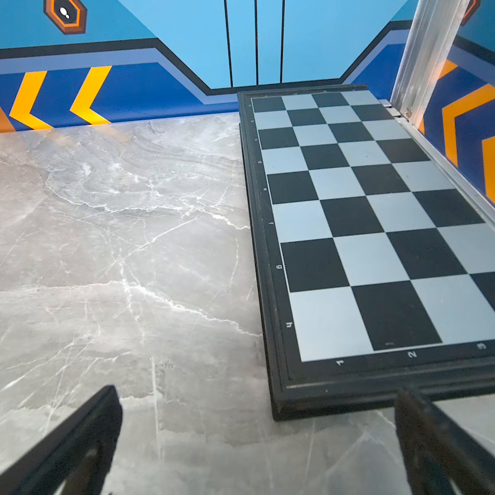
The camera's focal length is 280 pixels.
For the fingertips to be even with the chessboard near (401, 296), the arm must advance 6.4 cm.
In this image, the chessboard sits on the gripper's right.
